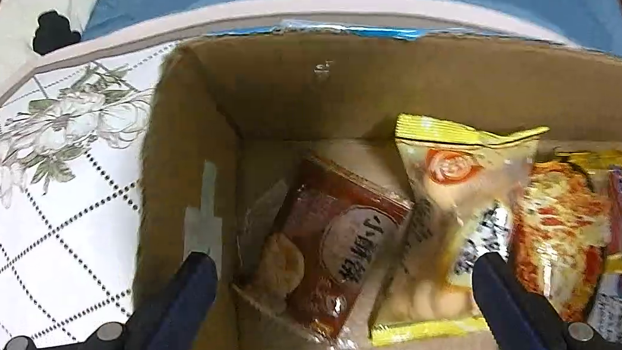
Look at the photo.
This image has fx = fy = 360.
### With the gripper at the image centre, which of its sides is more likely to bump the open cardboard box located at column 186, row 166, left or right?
Left.

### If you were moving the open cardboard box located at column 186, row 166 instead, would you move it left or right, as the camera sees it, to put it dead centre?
Right.

